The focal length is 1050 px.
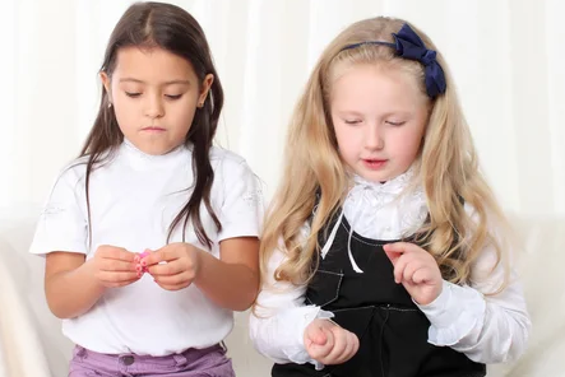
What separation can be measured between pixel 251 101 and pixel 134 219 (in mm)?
1022

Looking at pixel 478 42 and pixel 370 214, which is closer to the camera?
pixel 370 214

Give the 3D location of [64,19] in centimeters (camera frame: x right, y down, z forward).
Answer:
(-62, -48, 299)

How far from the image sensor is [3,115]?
304 cm

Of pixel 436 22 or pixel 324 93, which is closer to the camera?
pixel 324 93

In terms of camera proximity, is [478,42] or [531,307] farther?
[478,42]

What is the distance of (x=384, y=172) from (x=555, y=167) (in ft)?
4.00

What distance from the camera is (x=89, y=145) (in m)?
1.93

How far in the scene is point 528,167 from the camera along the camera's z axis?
2809 mm

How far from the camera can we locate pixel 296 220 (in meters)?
1.78

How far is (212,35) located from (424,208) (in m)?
1.23

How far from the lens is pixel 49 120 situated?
118 inches

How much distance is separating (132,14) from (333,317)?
62cm

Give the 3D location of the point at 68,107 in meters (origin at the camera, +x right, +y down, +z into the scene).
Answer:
(-0.61, -0.23, 2.99)

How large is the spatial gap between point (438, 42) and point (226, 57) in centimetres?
56

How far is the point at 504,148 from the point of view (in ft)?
9.15

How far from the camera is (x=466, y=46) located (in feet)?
9.10

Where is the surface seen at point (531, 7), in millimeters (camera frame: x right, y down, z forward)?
(658, -481, 2804)

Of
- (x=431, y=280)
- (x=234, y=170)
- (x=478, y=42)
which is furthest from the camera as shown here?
(x=478, y=42)

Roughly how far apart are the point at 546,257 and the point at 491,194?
46cm

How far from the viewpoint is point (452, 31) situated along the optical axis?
279 cm

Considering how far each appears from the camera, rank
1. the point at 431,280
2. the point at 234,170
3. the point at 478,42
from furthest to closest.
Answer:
the point at 478,42
the point at 234,170
the point at 431,280

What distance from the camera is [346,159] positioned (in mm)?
1763
